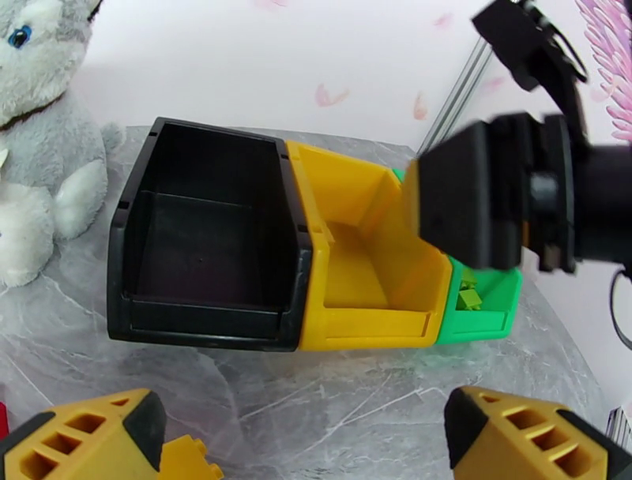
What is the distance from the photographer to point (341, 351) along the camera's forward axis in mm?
250

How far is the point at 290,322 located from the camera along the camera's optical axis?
0.20m

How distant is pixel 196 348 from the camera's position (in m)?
0.21

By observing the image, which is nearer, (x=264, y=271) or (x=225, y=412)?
(x=225, y=412)

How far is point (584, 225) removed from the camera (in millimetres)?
95

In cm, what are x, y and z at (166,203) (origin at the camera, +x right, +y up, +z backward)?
(-13.2, 4.1, -29.0)

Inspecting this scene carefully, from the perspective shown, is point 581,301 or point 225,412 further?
point 581,301

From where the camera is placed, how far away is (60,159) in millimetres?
171

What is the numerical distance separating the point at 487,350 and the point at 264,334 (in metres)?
0.26

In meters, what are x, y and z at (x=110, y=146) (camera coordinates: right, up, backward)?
(-0.196, 0.101, -0.277)

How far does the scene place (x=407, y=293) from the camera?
280 mm

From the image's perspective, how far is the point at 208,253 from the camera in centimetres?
26.9

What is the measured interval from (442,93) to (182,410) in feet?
2.29

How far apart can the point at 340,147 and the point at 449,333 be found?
0.37m

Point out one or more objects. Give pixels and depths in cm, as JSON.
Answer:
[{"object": "loose yellow brick", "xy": [186, 466], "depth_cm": 12.6}]

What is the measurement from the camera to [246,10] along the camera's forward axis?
0.33m

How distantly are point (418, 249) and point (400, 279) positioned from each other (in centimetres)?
3.4

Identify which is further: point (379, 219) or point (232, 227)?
point (379, 219)
